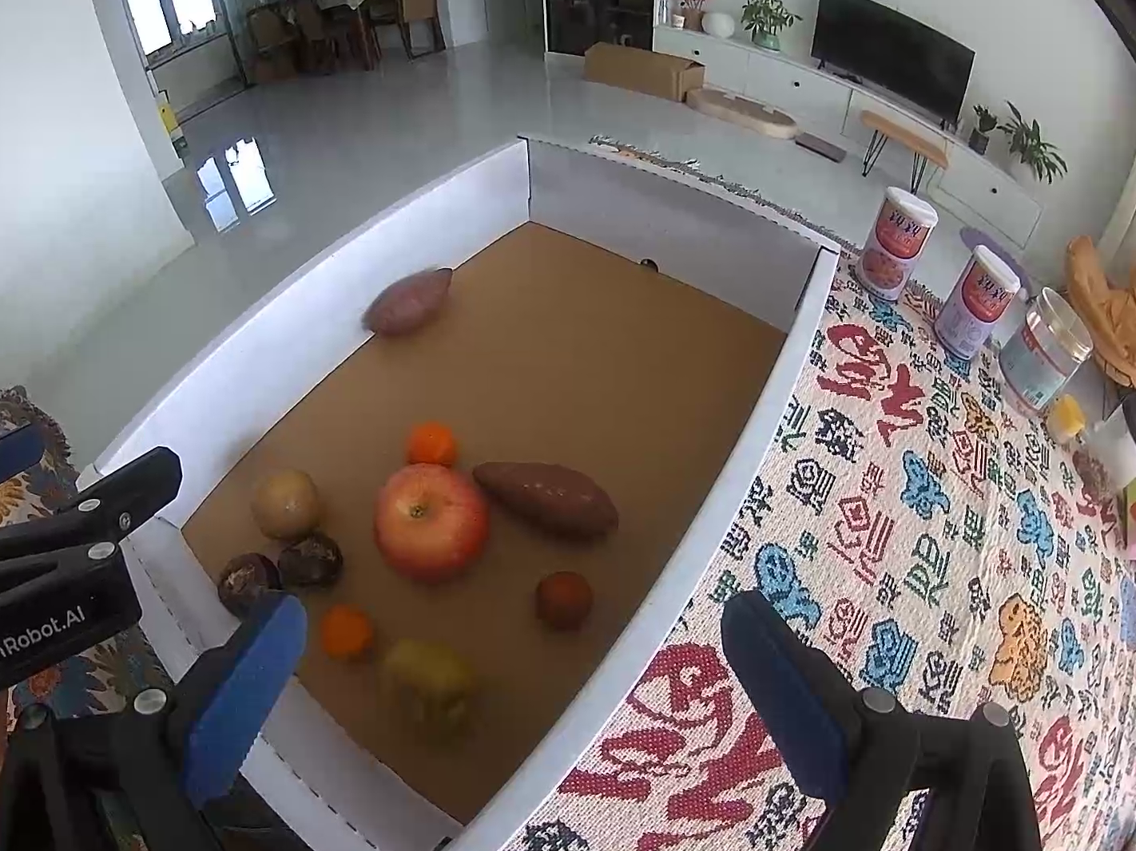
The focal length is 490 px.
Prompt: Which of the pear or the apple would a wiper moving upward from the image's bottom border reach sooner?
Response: the pear

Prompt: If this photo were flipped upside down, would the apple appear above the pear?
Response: no

